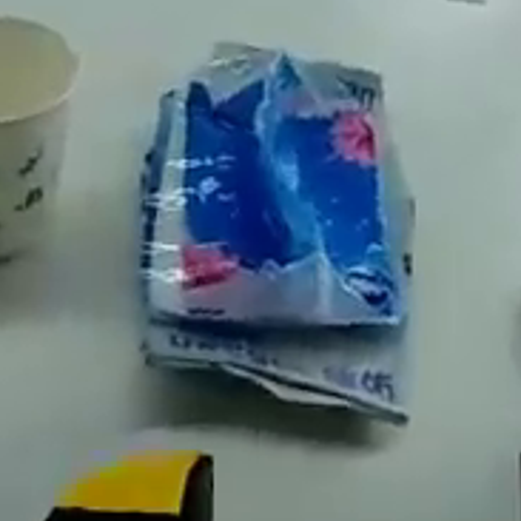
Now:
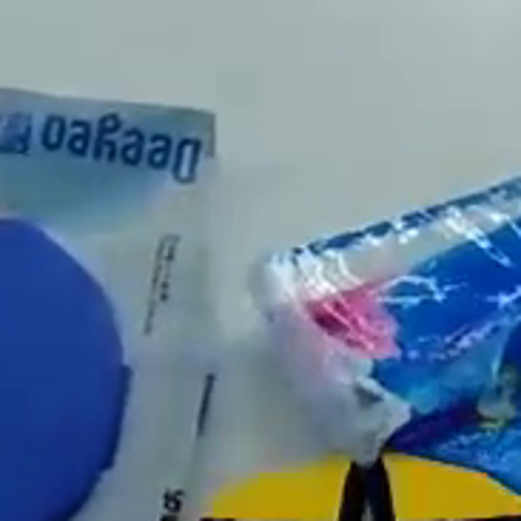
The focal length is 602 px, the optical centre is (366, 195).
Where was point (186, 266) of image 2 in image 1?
[376, 157]
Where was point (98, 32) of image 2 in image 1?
[261, 29]
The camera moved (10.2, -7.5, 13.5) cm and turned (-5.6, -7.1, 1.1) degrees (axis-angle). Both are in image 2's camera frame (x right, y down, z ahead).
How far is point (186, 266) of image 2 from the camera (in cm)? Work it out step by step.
Match in image 1: (376, 157)
Lens distortion: too large to triangulate
Depth by eye ≈ 18.4 cm
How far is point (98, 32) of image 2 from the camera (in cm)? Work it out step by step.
Match in image 1: (261, 29)
Lens distortion: too large to triangulate
Depth by eye ≈ 25.9 cm
